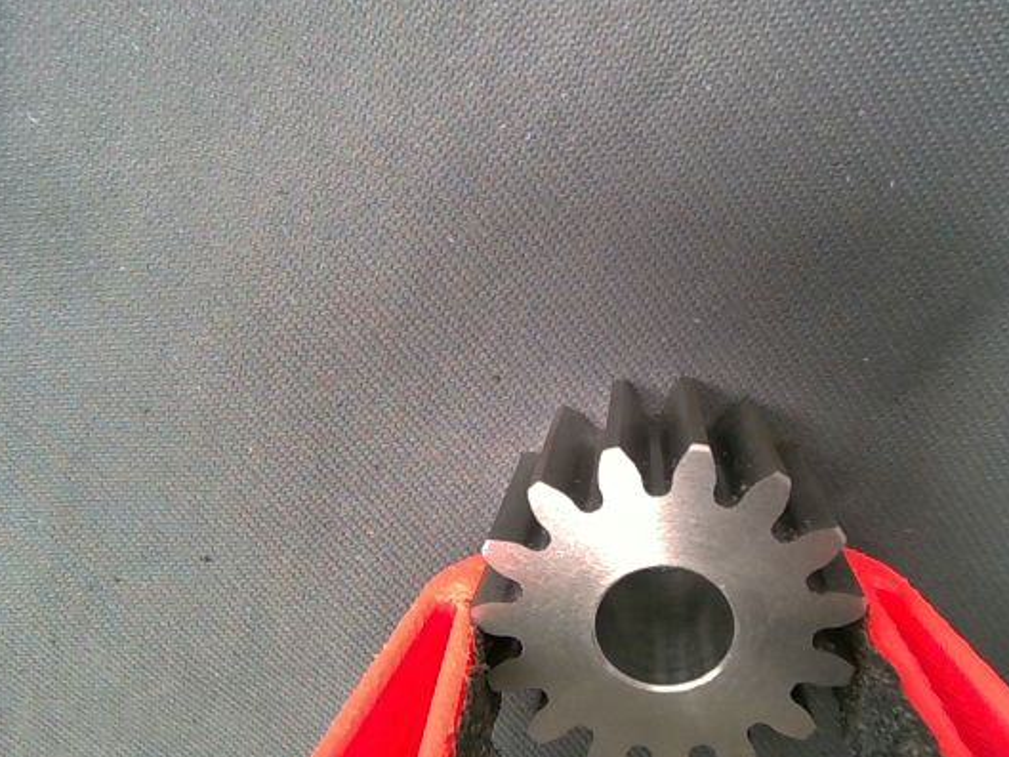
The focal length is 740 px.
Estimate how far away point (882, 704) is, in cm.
7.4
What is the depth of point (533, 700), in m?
0.107
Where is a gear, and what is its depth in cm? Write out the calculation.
Pixel: (666, 618)
Edges: (547, 437), (748, 727)
Apparent span = sqrt((748 - 547)^2 + (727 - 437)^2) = 353 px
True span ≈ 3.9 cm
Depth = focal length * true span / apparent span = 740 * 3.9 / 353 = 8.2 cm
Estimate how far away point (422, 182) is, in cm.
9.0
